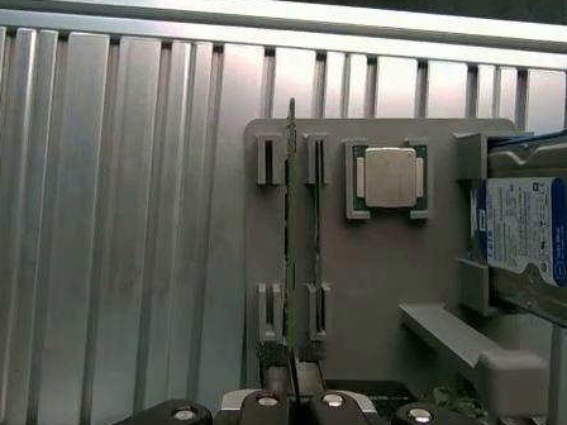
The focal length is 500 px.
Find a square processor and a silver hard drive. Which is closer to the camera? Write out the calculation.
Square processor: at (389, 178), depth ≈ 36.2 cm
Silver hard drive: at (533, 237), depth ≈ 28.9 cm
Comparison: 28.9 < 36.2
Closer to the camera: silver hard drive
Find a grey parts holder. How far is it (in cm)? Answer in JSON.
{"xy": [368, 294], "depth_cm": 37.3}
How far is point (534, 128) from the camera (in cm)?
38.8
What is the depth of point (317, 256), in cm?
36.6
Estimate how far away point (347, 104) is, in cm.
38.5
